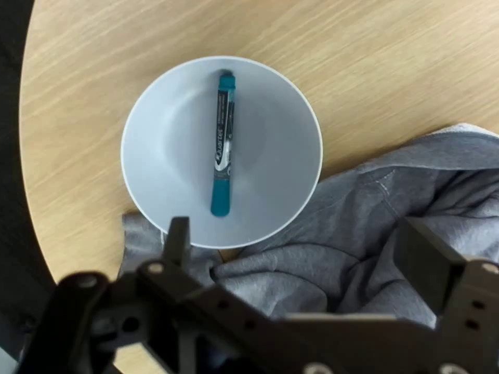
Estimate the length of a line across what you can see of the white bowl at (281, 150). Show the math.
Actual span ≈ 17.0 cm
Edges: (130, 112), (313, 191)
Apparent span = sqrt((313 - 130)^2 + (191 - 112)^2) = 199 px
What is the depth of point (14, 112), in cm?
106.9
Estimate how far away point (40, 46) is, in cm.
33.0
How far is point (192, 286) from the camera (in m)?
0.105
